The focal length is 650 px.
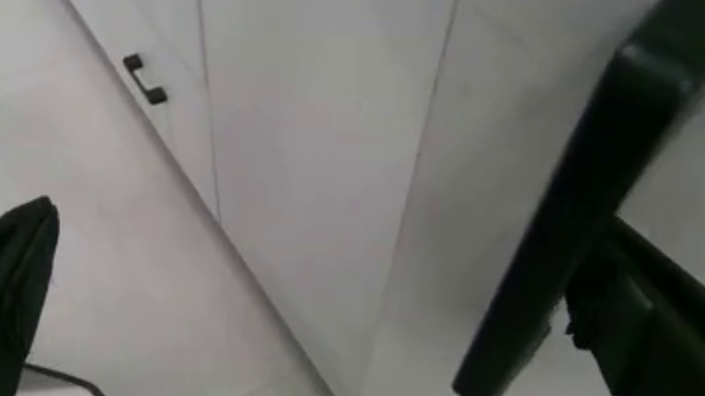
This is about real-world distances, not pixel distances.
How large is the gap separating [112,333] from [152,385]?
0.094 metres

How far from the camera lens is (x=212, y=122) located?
2.168 feet

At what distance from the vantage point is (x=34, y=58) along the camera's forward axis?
1.115 meters

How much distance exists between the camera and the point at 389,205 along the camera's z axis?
407 millimetres

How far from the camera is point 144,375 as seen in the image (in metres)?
0.760

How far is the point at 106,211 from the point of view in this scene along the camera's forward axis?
3.009 ft

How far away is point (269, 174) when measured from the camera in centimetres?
56.8

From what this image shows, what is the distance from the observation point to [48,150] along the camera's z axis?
0.984m

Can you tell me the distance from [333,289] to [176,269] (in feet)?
1.301

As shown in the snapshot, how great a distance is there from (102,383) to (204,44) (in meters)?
0.431

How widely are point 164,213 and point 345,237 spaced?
1.692 feet

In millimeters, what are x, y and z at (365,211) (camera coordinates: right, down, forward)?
(6, 10, 434)

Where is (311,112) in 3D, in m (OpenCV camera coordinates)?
(-0.030, -0.058, 0.453)

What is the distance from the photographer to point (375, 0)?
1.123 feet

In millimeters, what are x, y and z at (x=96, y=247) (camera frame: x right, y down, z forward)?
(-363, 71, 877)

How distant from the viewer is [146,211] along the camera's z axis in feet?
3.018
